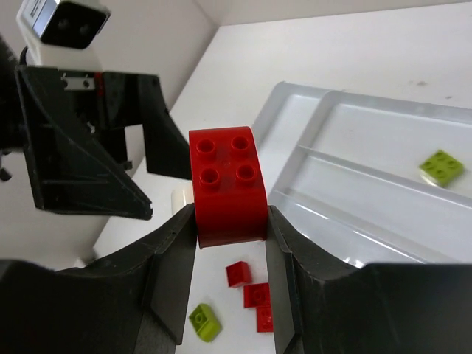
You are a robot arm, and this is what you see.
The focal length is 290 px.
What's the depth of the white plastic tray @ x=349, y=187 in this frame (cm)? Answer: 41.2 cm
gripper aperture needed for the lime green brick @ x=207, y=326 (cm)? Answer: 3.8 cm
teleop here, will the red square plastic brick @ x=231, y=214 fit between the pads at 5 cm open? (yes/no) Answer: yes
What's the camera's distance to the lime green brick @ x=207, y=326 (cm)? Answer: 43.8 cm
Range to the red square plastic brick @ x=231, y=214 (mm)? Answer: 127 mm
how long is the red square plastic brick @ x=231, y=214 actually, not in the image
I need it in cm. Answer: 5.6 cm
